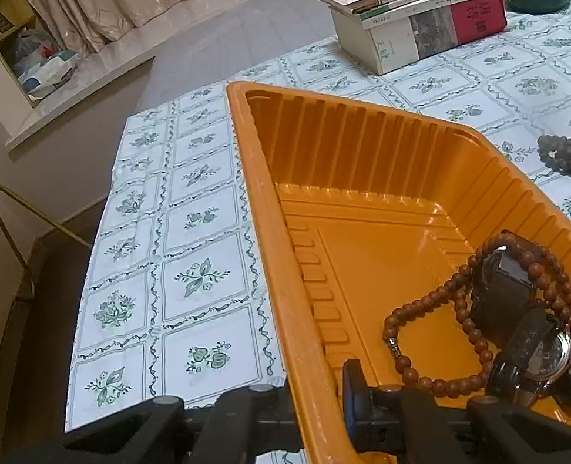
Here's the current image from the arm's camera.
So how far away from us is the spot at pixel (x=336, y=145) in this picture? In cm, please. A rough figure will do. Somewhere near 30 cm.
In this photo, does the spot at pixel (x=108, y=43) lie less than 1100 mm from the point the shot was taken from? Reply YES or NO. NO
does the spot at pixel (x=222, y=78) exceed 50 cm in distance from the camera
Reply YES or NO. YES
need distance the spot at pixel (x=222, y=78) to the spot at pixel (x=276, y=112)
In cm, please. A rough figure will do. It comes to 48 cm.
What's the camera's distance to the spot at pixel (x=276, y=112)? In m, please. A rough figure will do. I'd say 0.28 m.
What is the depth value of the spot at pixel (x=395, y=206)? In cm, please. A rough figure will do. It's 32 cm away.
